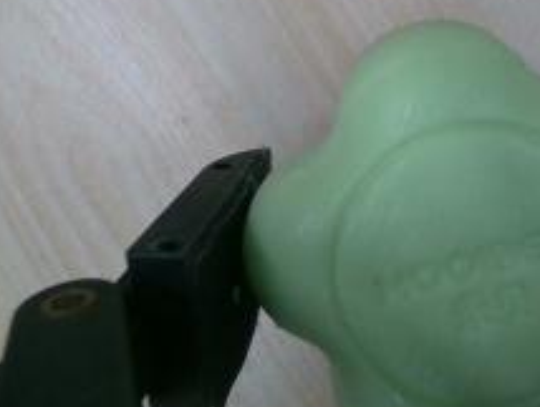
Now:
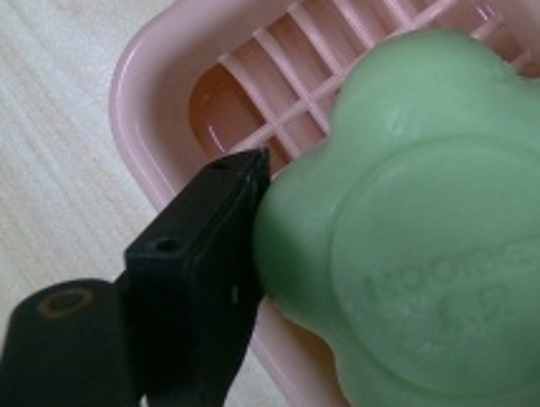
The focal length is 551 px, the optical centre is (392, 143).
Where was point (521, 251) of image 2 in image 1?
moved
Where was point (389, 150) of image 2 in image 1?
moved
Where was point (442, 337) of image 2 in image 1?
moved
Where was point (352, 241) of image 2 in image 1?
moved
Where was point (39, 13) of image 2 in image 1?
out of view
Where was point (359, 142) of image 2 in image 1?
moved
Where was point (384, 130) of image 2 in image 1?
moved
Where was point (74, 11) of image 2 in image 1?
out of view
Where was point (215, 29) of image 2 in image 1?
out of view
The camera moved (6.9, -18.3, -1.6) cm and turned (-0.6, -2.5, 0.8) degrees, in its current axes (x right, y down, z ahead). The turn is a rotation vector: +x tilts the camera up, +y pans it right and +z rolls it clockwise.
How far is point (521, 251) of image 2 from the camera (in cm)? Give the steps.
Match in image 1: it moved, so can't triangulate
Depth: about 6.2 cm
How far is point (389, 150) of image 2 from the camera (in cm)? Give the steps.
Match in image 1: it moved, so can't triangulate
Depth: about 6.3 cm
